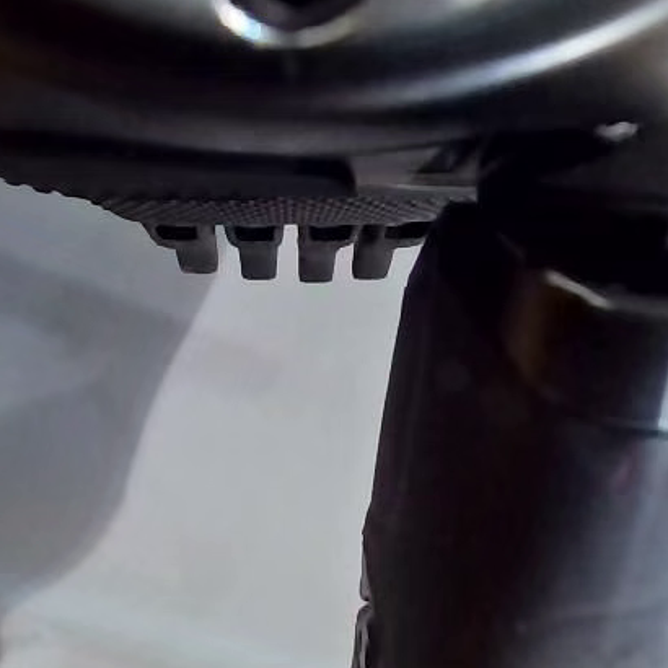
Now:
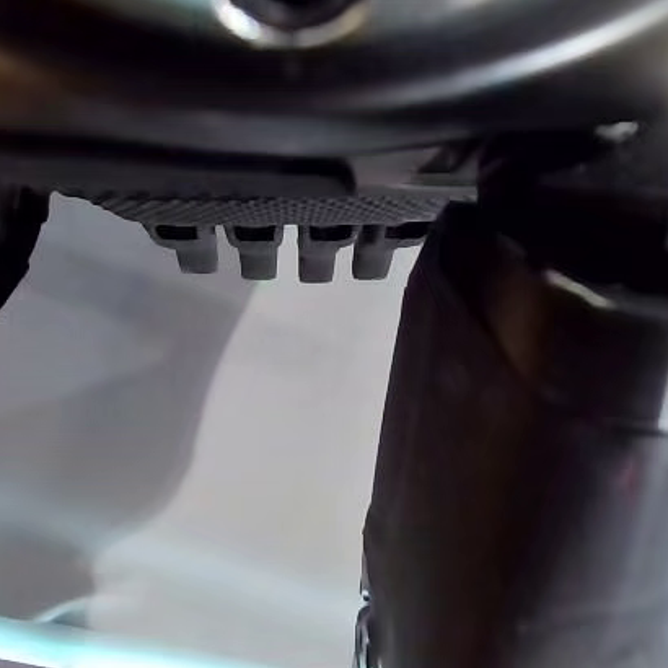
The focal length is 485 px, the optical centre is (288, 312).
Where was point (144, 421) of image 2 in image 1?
[64, 453]
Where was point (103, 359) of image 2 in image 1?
[16, 379]
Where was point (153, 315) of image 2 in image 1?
[80, 328]
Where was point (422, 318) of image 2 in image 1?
on the gripper
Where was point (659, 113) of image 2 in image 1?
on the gripper
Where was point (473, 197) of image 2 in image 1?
on the gripper
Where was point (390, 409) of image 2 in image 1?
on the gripper
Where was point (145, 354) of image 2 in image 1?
[69, 373]
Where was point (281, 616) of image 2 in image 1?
out of view
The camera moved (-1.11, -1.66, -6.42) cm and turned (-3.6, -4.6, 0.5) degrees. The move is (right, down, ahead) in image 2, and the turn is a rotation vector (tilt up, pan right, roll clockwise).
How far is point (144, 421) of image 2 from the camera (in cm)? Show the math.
Match in image 1: (64, 453)
Lens distortion: small
Corrected for the turn = (64, 453) rotated by (3.6, 4.6, -0.5) degrees = (114, 418)
Disparity in x = 114 - 144 = -30 px
Pixels from centre = 114 - 288 = -174 px
Depth = (focal length * move right - pixels from centre * move ahead) / disparity = (485 * (-1.11) - (-174) * (-6.42)) / (-30) = (-538.35 - 1117.08) / (-30) = -1655.43 / (-30) = 55.2 cm
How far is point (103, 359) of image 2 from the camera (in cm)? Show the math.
Match in image 1: (16, 379)
Lens distortion: small
Corrected for the turn = (16, 379) rotated by (3.6, 4.6, -0.5) degrees = (67, 348)
Disparity in x = 67 - 103 = -36 px
Pixels from centre = 67 - 288 = -221 px
Depth = (focal length * move right - pixels from centre * move ahead) / disparity = (485 * (-1.11) - (-221) * (-6.42)) / (-36) = (-538.35 - 1418.82) / (-36) = -1957.17 / (-36) = 54.4 cm
